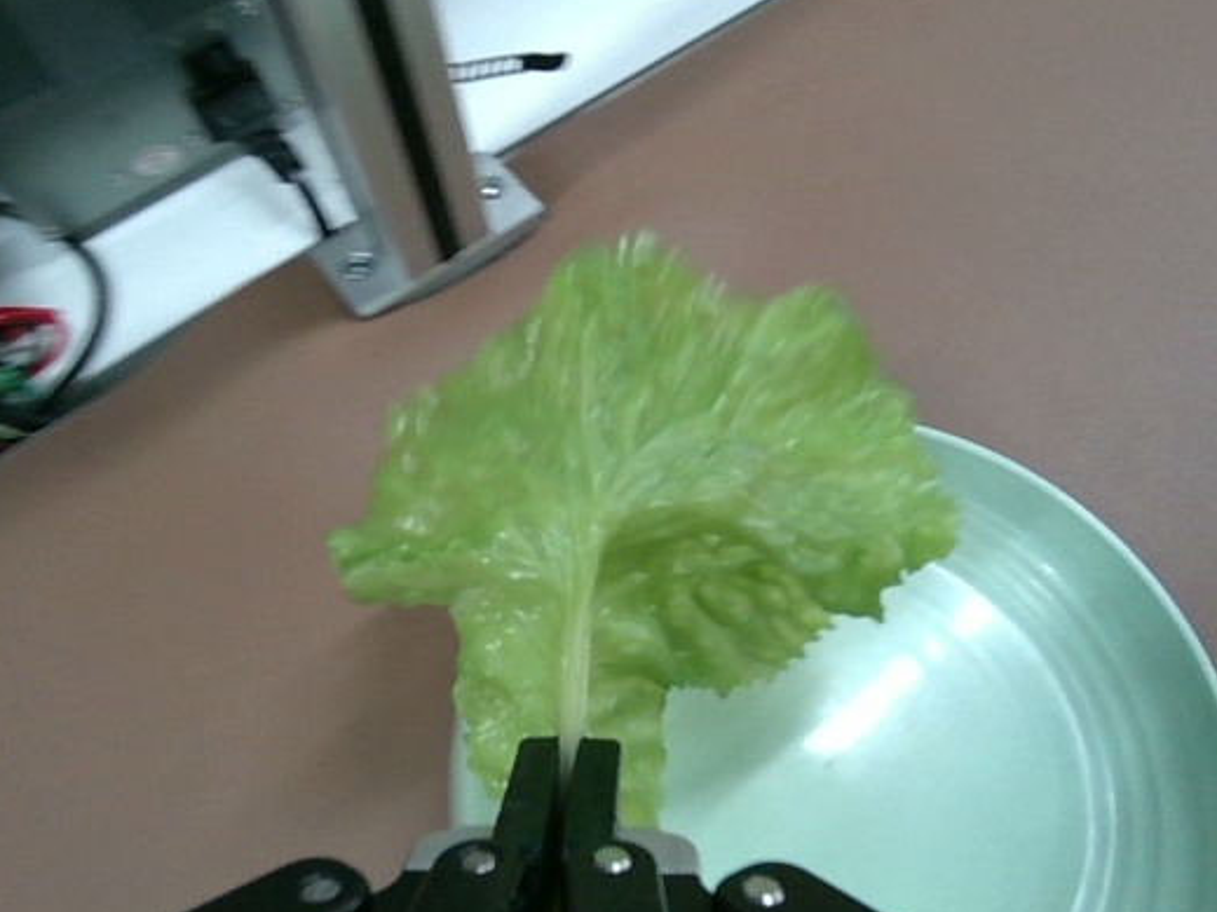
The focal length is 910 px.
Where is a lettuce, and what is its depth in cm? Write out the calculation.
Pixel: (653, 500)
Opposite edges: (458, 676), (855, 325)
Apparent size = √((855 − 458)² + (676 − 325)²) = 530 px
Actual size ≈ 11.0 cm
Depth = focal length × actual size ÷ apparent size = 910 × 11.0 ÷ 530 = 18.9 cm
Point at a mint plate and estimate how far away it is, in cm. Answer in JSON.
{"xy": [1039, 781], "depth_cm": 24.4}
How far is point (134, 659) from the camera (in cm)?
27.9
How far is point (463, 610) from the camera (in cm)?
18.5
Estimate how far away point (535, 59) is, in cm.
39.0
